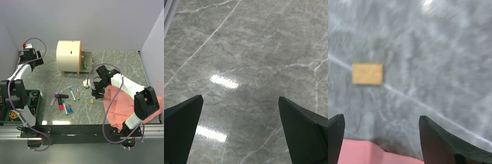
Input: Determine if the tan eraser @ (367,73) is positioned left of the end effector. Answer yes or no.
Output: Yes.
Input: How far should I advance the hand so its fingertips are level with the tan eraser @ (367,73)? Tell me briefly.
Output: Approximately 2.8 inches.
